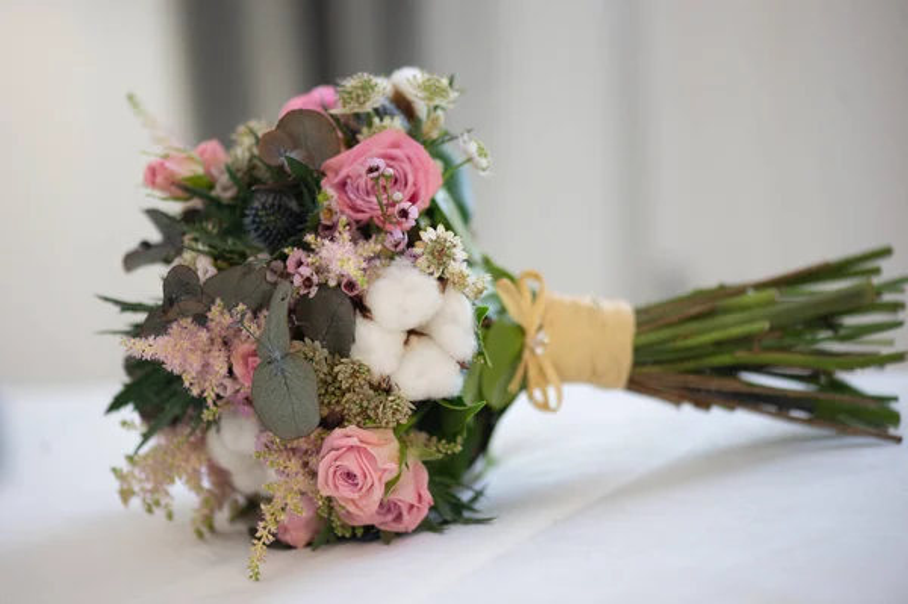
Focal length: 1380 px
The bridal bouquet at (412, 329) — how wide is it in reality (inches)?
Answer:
Probably around 7.8 in.
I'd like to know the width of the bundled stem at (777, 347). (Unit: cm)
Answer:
7.5 cm, roughly.
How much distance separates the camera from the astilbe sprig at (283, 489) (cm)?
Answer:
It's 55.9 cm away.
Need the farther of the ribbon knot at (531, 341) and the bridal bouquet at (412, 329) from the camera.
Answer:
It would be the ribbon knot.
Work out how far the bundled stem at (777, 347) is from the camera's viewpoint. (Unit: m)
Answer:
Around 0.729 m.
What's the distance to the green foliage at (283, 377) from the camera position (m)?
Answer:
0.547 m from the camera.
